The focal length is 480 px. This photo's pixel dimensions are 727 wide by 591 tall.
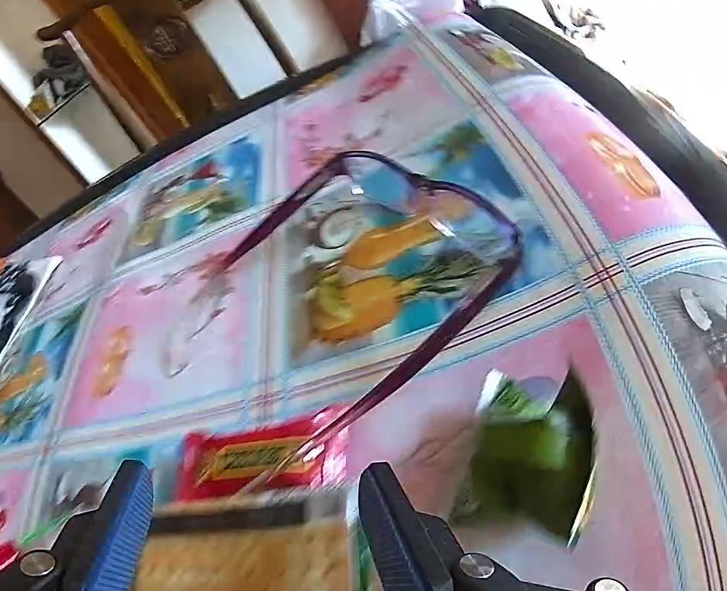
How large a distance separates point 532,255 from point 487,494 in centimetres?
10.3

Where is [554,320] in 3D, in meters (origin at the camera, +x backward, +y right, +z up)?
(-0.169, 0.072, -0.008)

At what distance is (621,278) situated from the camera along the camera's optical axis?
162 millimetres

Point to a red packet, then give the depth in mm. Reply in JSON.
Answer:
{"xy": [252, 459], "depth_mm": 164}

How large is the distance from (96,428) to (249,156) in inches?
9.55

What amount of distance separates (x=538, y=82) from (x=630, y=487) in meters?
0.233

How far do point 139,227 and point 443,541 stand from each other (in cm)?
36.6

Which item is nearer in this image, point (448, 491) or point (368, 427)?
point (448, 491)

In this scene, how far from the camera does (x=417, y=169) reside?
0.262 m

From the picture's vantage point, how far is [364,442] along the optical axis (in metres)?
0.172

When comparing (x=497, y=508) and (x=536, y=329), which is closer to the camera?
(x=497, y=508)

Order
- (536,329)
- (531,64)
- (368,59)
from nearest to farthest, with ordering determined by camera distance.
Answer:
1. (536,329)
2. (531,64)
3. (368,59)

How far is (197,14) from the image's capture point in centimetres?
117.6

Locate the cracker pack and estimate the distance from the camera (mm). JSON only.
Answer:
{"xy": [246, 569], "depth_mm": 133}

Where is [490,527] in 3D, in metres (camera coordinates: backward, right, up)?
(-0.135, 0.043, -0.070)

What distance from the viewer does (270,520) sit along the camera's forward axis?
14.2cm

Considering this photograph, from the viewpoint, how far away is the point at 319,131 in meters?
0.350

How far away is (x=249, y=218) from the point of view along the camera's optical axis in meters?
0.306

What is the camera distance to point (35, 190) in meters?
1.424
